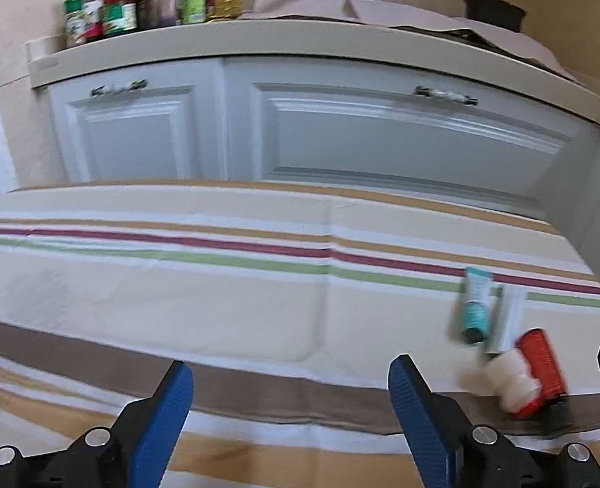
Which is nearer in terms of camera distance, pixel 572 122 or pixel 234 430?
pixel 234 430

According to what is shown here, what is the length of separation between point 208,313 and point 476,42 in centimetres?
65.6

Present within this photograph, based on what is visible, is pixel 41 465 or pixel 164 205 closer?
pixel 41 465

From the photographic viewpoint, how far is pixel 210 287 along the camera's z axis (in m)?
0.240

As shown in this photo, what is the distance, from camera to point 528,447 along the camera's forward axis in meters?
0.142

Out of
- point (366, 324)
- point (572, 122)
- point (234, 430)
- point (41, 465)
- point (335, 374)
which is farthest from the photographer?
point (572, 122)

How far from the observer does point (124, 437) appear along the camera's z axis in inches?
2.80

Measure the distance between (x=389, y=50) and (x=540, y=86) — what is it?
0.308 meters

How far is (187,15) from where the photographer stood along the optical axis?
0.678 m

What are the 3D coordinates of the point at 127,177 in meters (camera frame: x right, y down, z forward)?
(-0.358, -0.146, 0.663)

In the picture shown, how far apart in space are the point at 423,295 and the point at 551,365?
10.8 centimetres

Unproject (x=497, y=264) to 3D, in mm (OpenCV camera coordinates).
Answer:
(179, 15, 282)

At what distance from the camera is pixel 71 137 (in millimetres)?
606

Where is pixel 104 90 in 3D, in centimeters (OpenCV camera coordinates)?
(-35.7, -29.4, 53.7)

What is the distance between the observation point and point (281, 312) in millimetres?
225

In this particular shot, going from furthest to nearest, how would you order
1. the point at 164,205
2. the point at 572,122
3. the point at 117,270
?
the point at 572,122, the point at 164,205, the point at 117,270

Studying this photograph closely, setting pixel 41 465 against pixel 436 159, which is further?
pixel 436 159

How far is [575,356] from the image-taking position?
0.635 feet

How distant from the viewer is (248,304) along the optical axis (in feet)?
0.751

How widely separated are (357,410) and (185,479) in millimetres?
94

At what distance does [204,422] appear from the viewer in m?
0.157

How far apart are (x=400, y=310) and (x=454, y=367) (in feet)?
0.182

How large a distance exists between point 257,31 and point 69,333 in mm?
519
